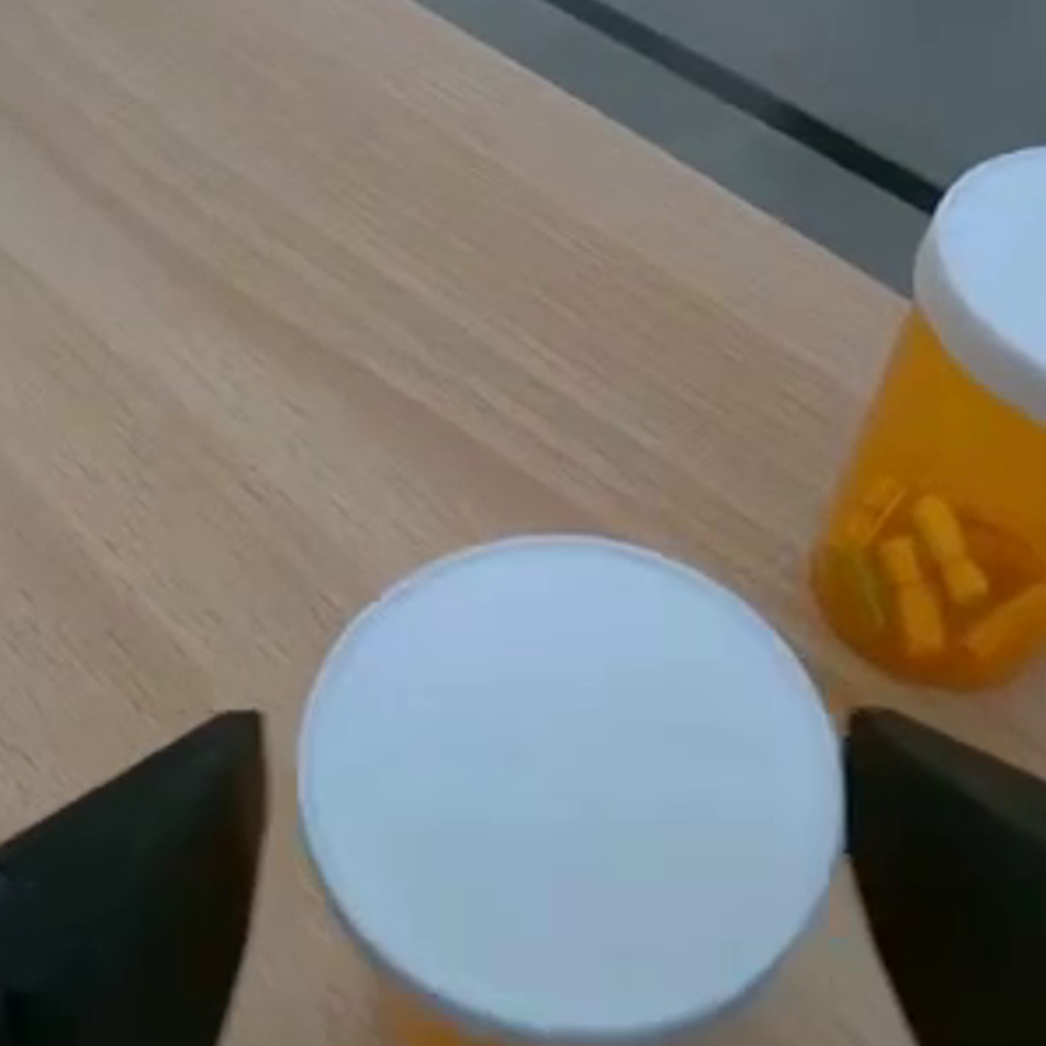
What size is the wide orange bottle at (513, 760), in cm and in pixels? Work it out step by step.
Real size: about 4.2 cm
Edge pixels: (372, 603), (733, 1003)
Size in pixels = sqrt((733 - 372)^2 + (1003 - 603)^2) = 539 px
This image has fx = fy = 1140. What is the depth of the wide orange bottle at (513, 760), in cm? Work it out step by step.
Distance = focal length * real size / size in pixels = 1140 * 4.2 / 539 = 8.9 cm
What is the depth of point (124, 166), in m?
0.24
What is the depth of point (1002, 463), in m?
0.14
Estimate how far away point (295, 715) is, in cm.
16.5
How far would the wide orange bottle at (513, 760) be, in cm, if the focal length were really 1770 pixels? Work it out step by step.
Distance = focal length * real size / size in pixels = 1770 * 4.2 / 539 = 13.8 cm
